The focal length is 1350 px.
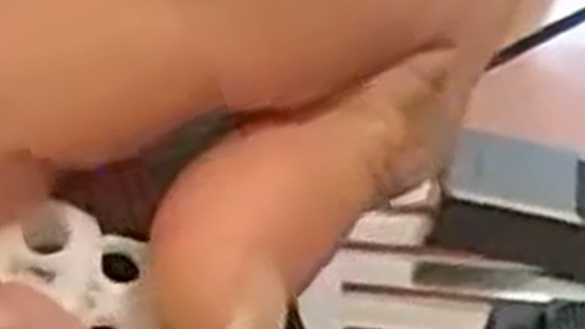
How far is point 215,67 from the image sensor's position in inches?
6.13

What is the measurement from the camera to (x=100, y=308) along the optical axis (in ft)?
0.518

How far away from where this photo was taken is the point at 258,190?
0.527 ft

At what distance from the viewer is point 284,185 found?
0.533 feet

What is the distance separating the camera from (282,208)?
0.527ft
